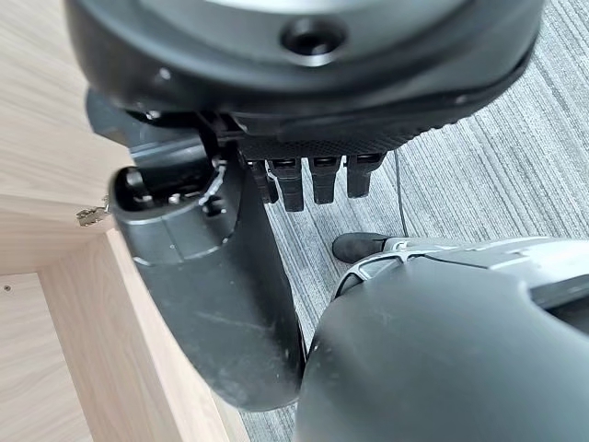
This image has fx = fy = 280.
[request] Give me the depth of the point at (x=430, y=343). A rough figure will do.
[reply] 3 in from the camera.
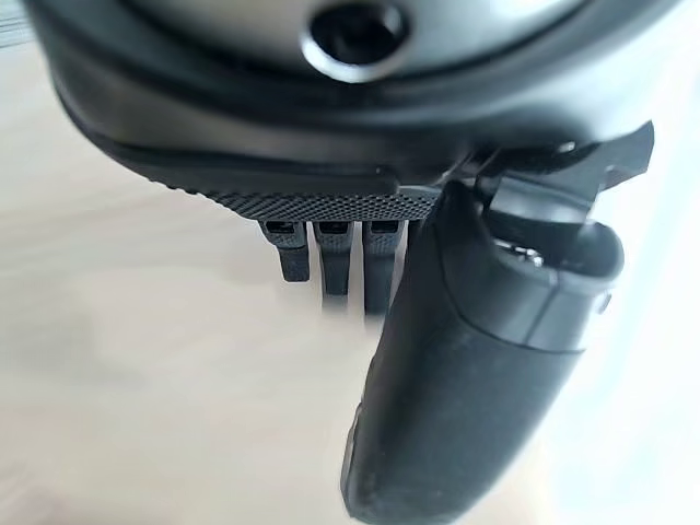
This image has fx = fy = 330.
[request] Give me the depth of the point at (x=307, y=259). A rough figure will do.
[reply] 6 in from the camera.
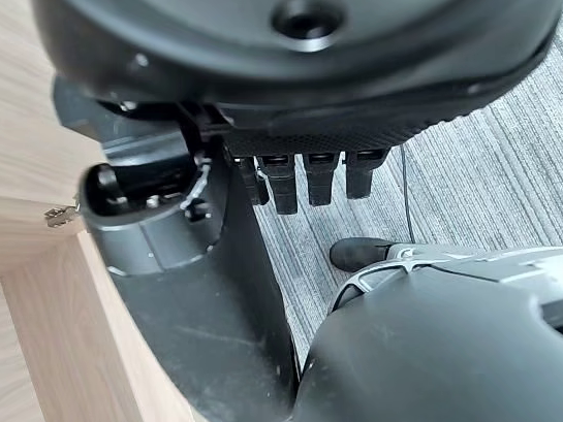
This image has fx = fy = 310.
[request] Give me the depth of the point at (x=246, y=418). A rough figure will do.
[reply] 4 in from the camera.
